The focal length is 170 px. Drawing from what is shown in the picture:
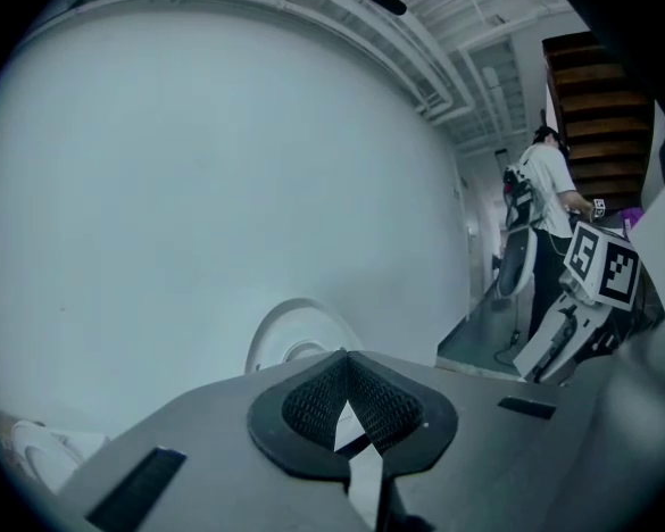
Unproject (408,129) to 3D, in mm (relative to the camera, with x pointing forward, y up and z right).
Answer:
(1049, 1074, 582)

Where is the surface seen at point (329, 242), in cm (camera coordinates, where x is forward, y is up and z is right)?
(62.6, 8.6, -1.3)

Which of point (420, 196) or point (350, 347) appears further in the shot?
point (420, 196)

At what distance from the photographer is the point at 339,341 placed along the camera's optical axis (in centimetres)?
50.7

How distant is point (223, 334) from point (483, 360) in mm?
1634

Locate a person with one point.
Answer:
(553, 199)

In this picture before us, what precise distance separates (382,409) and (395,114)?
5.128ft

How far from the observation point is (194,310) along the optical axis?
385 mm

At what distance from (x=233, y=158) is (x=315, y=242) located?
0.39 meters

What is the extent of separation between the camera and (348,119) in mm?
709

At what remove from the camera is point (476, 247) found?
1748 millimetres

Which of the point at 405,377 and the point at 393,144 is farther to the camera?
the point at 393,144

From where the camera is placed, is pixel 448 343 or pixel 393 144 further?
pixel 448 343

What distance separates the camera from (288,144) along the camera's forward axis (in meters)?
0.54

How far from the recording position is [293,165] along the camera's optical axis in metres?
0.55

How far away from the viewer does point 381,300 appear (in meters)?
0.77

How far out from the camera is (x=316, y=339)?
1.573ft

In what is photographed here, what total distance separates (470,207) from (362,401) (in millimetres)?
2500
